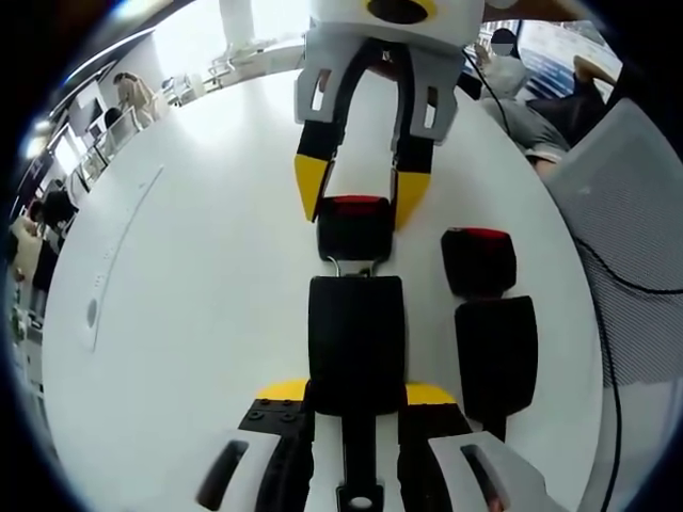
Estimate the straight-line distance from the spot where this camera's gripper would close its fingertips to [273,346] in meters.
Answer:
0.056

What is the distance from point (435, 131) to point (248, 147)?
0.217 m

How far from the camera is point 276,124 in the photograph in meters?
0.243

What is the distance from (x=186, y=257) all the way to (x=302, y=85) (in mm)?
162

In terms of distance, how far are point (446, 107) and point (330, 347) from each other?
0.152m

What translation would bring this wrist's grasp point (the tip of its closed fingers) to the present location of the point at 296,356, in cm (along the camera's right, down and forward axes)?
(-3.7, -0.8, 1.3)

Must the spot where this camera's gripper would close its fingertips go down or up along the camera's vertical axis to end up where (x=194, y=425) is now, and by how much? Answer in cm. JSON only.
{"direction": "down", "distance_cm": 4.7}

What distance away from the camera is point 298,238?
0.163 meters

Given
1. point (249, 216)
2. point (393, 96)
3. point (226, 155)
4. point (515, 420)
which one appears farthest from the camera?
point (393, 96)

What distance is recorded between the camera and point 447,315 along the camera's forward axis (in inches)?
5.45

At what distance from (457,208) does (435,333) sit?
112 millimetres

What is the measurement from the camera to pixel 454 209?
0.580ft

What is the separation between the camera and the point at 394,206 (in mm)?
146

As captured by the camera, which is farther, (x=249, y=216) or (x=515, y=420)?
(x=249, y=216)

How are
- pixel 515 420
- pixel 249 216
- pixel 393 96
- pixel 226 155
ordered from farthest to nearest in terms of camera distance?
pixel 393 96 → pixel 226 155 → pixel 249 216 → pixel 515 420

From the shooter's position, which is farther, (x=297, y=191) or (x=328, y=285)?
(x=297, y=191)

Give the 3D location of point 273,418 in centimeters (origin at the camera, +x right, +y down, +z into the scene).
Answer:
(-3.1, 5.7, 7.2)

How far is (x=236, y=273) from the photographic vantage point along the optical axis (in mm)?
151

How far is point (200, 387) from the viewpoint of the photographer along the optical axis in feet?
0.377

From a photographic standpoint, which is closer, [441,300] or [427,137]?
[427,137]

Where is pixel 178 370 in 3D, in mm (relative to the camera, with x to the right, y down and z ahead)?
(-126, 71, 118)

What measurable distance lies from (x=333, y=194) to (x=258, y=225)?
67 millimetres

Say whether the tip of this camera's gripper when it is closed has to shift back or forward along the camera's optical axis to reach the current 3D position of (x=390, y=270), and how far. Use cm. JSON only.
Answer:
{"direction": "forward", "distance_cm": 3.7}

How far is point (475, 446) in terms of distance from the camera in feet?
0.149

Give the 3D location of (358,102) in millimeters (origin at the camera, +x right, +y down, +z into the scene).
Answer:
(10, -255, 268)

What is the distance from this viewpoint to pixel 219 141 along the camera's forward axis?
0.775 ft

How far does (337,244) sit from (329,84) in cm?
10.6
